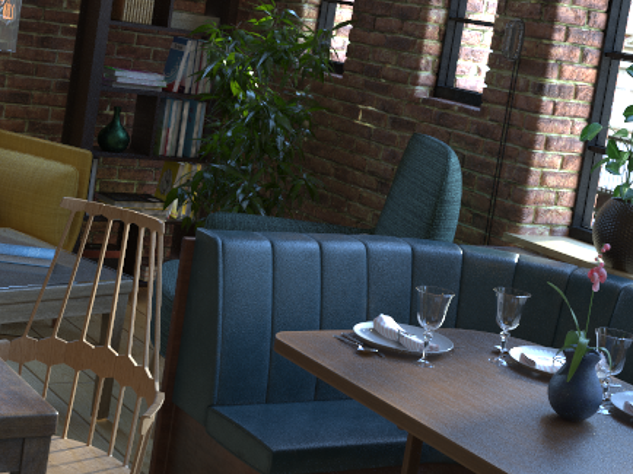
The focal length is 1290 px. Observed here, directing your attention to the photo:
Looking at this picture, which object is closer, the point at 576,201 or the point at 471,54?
the point at 576,201

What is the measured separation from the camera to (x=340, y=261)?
3.89 meters

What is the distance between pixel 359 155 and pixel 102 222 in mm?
1524

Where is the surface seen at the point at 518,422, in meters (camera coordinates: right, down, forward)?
(0.46, 0.42, 2.95)

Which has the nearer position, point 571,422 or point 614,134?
point 571,422

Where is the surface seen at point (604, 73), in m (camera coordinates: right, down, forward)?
(1.03, -0.59, 4.60)

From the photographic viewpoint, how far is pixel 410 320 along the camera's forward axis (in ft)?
13.2

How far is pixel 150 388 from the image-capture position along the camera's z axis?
2.85m

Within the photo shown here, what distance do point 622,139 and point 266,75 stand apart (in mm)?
1496

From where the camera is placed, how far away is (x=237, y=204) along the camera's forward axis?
507cm

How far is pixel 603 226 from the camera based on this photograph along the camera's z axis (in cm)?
414

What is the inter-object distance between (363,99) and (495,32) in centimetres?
83

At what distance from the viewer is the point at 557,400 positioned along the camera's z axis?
2.99 m

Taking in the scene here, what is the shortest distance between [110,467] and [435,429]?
0.73 m

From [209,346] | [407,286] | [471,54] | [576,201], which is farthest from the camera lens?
[471,54]

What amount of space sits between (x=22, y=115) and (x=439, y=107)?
2079mm

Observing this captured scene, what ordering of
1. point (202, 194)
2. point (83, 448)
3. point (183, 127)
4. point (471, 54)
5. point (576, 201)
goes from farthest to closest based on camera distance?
point (183, 127) > point (202, 194) > point (471, 54) > point (576, 201) > point (83, 448)

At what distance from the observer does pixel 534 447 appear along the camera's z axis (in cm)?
279

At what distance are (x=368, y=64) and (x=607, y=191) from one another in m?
1.24

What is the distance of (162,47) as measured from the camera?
621 centimetres

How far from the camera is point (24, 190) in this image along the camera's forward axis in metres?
5.37

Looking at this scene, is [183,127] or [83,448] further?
[183,127]

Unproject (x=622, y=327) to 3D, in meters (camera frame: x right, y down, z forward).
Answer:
(0.91, 0.27, 3.88)
